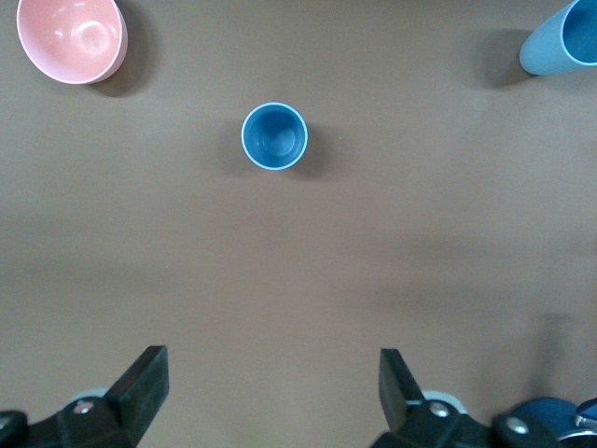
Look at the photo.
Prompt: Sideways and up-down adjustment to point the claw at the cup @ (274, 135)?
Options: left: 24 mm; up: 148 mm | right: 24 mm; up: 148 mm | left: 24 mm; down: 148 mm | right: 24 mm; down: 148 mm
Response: left: 24 mm; up: 148 mm

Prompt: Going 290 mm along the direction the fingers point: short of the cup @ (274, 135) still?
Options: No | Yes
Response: Yes

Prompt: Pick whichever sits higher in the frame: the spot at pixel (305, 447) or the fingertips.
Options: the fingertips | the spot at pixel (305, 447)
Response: the fingertips

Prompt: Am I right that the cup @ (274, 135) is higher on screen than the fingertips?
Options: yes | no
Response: yes

